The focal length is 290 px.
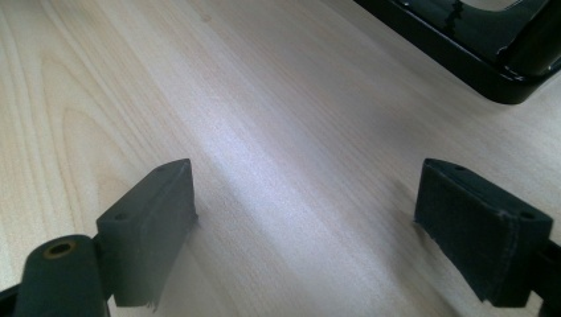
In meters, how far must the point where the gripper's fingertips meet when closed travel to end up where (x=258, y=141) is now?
0.023

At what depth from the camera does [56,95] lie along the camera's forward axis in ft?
0.433

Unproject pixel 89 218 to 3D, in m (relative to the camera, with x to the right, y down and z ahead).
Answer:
(-0.069, 0.022, 0.104)

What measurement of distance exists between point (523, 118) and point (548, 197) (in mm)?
36

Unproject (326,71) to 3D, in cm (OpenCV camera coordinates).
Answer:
(2.2, -4.1, 13.6)

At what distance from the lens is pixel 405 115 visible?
0.123 metres

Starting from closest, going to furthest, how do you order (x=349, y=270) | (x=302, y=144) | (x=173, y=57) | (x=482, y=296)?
(x=482, y=296) < (x=349, y=270) < (x=302, y=144) < (x=173, y=57)

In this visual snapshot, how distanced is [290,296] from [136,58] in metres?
0.131

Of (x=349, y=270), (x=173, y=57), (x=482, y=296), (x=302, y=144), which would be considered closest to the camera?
(x=482, y=296)

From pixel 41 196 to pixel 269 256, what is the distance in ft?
0.294

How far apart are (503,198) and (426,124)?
0.062m

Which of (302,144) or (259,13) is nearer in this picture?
(302,144)

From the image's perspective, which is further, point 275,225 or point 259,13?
point 259,13

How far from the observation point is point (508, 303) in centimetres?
6.2

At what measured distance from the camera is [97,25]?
15.5cm

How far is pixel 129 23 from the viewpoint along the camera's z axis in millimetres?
156

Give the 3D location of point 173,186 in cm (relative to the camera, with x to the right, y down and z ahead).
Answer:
(-2.8, 0.8, 7.5)

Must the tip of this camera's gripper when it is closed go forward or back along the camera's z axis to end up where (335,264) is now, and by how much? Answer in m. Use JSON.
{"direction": "back", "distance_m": 0.017}

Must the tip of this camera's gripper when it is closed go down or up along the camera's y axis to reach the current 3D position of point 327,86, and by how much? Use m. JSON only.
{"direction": "up", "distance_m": 0.039}

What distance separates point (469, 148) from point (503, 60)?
0.041m

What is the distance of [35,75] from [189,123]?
0.279 ft

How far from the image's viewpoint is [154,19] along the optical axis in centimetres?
15.7

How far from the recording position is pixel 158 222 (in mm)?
66

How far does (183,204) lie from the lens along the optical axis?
81 millimetres

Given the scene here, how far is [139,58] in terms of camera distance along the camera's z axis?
143 mm

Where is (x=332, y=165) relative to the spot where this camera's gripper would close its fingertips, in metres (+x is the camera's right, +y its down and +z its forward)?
(0.012, -0.004, 0.000)

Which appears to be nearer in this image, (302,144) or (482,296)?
(482,296)
